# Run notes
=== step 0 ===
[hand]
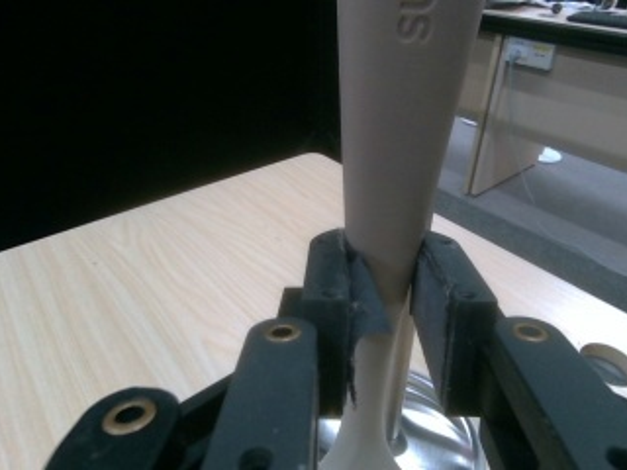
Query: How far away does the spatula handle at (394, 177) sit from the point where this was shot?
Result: 3.1 in
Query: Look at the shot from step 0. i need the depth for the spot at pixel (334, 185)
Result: 26.2 in
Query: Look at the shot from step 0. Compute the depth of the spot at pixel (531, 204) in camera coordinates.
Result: 83.3 in
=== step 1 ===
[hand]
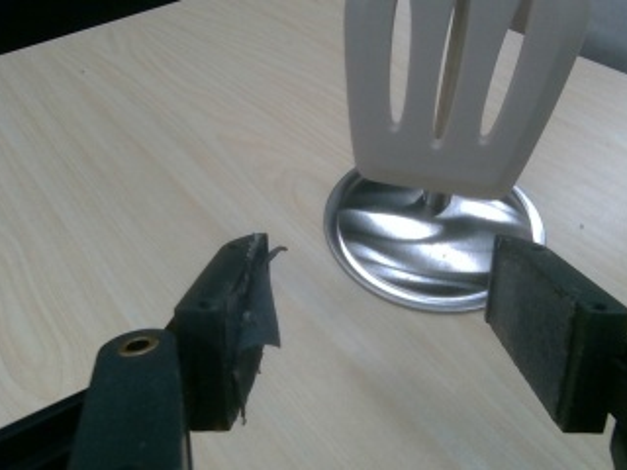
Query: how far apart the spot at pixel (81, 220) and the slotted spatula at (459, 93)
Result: 10.6 in
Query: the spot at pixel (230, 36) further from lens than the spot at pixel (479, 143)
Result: yes
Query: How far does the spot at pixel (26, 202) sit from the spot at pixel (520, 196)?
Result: 14.1 in
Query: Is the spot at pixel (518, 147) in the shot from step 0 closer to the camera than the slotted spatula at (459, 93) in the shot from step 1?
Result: no
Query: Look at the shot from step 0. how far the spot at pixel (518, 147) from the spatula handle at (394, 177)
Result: 94.6 in
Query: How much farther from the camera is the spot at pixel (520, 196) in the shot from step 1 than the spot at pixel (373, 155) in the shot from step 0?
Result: 8.5 in
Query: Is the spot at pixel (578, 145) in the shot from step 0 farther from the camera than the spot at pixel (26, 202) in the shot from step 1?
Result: yes
